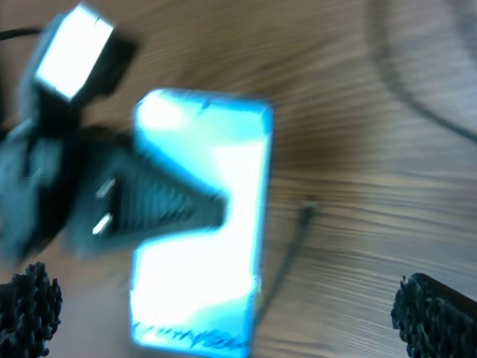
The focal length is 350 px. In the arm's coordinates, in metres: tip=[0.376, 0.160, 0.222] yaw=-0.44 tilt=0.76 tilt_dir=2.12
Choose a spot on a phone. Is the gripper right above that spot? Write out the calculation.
Phone: at (201, 129)
Where the gripper would land: (418, 198)
Gap right in the picture ≈ -0.076 m
Gap up in the picture ≈ 0.048 m
Picture right, in the arm's axes = (cos(yaw), sin(yaw)) = (cos(-0.44), sin(-0.44)) = (0.905, -0.426)
Picture up, in the arm's axes = (-sin(yaw), cos(yaw)) = (0.426, 0.905)
Move = gap right × picture right + gap up × picture up = -0.076 × (0.905, -0.426) + 0.048 × (0.426, 0.905) = (-0.048, 0.076) m
New position = tip + move = (0.376, 0.160) + (-0.048, 0.076) = (0.328, 0.236) m
Length of the move = √((-0.048)² + 0.076²) = 0.090 m
Lined up (within 0.02 m)? 0.090 ≥ 0.02, so no
